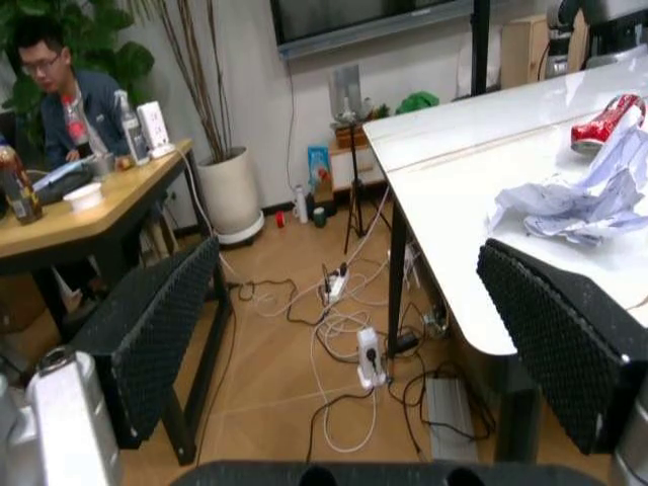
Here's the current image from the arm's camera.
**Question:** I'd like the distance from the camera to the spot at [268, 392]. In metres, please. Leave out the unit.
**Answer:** 1.35

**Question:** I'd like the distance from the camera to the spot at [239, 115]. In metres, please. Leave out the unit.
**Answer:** 2.51

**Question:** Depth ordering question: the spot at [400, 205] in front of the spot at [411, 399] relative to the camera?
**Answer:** Yes.

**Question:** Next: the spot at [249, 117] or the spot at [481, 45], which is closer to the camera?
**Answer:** spot at [481, 45]

